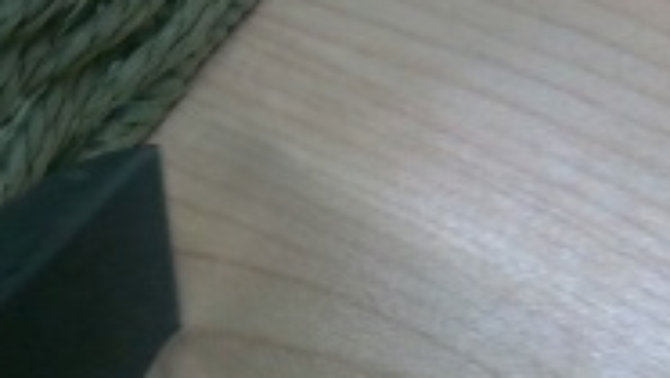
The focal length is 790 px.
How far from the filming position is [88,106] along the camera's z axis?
4.17 inches

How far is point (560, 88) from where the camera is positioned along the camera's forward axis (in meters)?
0.109

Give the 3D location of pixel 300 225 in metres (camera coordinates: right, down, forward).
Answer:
(-0.004, 0.005, 0.110)

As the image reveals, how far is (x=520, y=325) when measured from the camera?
0.325 ft

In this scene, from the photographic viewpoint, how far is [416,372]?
0.329 feet

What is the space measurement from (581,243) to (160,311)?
53mm

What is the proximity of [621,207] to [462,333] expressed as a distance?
0.088 feet

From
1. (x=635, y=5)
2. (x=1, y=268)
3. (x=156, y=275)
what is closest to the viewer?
(x=1, y=268)

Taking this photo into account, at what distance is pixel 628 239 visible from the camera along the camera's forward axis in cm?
9.9

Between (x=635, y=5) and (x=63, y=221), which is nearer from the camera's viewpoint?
(x=63, y=221)

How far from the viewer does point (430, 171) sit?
109mm

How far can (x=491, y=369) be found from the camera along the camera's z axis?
0.322 ft

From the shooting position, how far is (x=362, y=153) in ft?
0.368

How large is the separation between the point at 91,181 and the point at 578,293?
5.9cm

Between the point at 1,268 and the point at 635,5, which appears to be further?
the point at 635,5

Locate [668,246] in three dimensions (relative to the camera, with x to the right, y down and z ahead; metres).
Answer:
(0.044, 0.008, 0.098)

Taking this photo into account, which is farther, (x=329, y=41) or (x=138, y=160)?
(x=329, y=41)

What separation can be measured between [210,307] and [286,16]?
45 millimetres

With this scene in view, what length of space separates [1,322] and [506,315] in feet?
0.191

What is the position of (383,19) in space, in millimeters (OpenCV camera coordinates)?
(8, -26, 119)

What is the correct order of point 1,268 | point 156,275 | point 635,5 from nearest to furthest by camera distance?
point 1,268
point 156,275
point 635,5

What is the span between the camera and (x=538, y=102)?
109 millimetres
